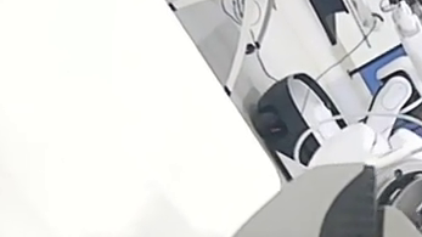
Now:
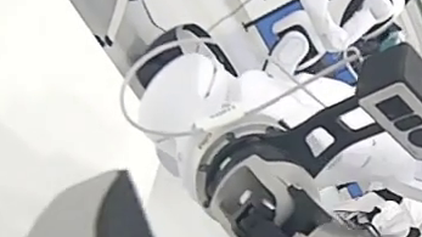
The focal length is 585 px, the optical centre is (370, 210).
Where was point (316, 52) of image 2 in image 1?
[419, 96]
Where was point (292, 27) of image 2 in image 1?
[395, 72]
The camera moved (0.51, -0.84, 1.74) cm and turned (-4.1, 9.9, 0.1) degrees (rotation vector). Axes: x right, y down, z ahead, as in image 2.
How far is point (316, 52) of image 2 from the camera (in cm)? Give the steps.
Match in image 1: (419, 96)
Lens distortion: small
Corrected for the turn = (419, 96) rotated by (4.1, -9.9, -0.1) degrees = (317, 52)
Shift in x = 317 − 316 = 1 px, too small to triangulate
Depth by eye ≈ 293.9 cm
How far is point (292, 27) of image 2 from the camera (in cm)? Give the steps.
Match in image 1: (395, 72)
Lens distortion: small
Corrected for the turn = (395, 72) rotated by (4.1, -9.9, -0.1) degrees = (293, 26)
Shift in x = 293 − 292 = 1 px, too small to triangulate
Depth by eye ≈ 293.8 cm
